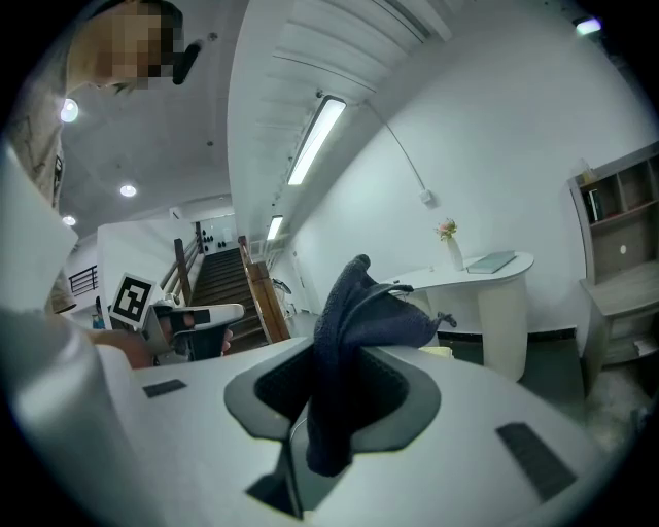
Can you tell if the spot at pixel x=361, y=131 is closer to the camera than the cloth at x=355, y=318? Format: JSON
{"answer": false}

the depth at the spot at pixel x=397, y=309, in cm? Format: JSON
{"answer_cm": 10.0}

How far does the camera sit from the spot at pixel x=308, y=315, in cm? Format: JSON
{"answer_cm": 407.4}

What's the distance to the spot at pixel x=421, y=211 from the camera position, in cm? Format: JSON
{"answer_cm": 119.6}

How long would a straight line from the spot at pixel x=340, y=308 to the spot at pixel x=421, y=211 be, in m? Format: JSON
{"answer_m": 1.421}

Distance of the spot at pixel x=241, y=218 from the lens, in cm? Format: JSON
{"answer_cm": 256.1}

